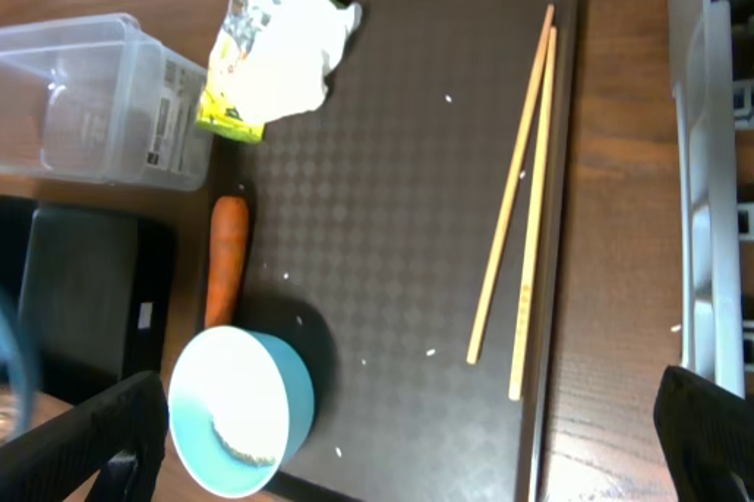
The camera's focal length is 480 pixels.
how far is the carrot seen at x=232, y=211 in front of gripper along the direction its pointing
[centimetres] Around 28.9 centimetres to go.
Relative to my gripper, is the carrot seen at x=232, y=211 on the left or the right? From what I can see, left.
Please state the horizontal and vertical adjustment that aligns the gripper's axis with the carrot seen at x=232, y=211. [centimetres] You'd move 15.1 centimetres to the left and 7.2 centimetres down.
